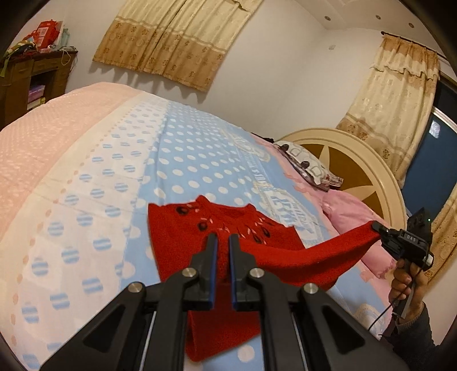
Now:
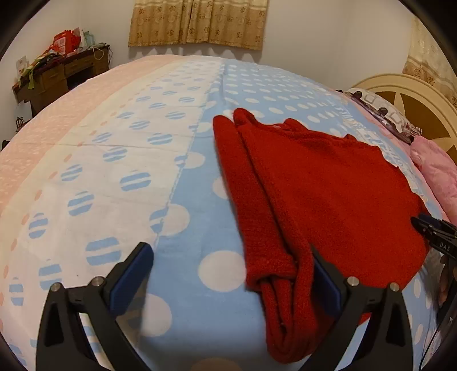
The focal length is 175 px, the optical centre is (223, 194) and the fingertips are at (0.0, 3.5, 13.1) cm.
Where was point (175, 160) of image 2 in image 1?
[124, 231]
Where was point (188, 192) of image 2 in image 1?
[133, 254]
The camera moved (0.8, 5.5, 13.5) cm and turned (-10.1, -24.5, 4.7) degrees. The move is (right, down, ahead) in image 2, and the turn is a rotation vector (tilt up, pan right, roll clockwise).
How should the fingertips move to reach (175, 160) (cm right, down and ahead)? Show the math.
Same point in image 1: (124, 231)
Lens distortion: too large to triangulate
Depth ≈ 17.2 cm
Right of the camera ≈ -4.9 cm
Down from the camera ≈ -3.5 cm
From the fingertips = (right, down, depth) - fingertips = (-4.9, -3.5, 17.2) - (0.0, 3.5, 13.1) = (-4.9, -7.0, 4.1) cm
Between the fingers? no
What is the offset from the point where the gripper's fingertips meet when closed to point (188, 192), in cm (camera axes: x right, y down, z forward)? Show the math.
Same point in image 1: (133, 254)
Lens distortion: too large to triangulate
Depth ≈ 14.7 cm
Right of the camera = (x - centre x) × depth / focal length = (188 - 223) × 14.7 / 175 = -2.9 cm
Down from the camera = (y - centre y) × depth / focal length = (192 - 194) × 14.7 / 175 = -0.2 cm
From the fingertips = (right, down, depth) - fingertips = (-2.9, -0.2, 14.7) - (0.0, 3.5, 13.1) = (-2.9, -3.7, 1.6) cm
Between the fingers? no
